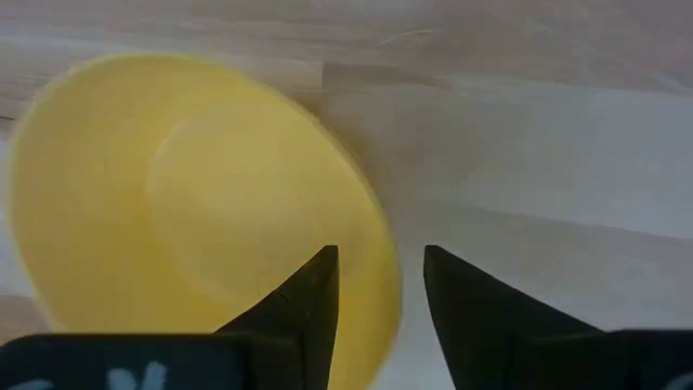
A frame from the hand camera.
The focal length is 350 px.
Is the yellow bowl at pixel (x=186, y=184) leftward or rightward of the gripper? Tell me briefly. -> left
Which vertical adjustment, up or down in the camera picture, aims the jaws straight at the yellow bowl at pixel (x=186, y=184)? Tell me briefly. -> It has to go up to point at the yellow bowl at pixel (x=186, y=184).
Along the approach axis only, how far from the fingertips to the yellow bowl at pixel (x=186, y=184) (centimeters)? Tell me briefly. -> The yellow bowl at pixel (x=186, y=184): 3.6 cm.
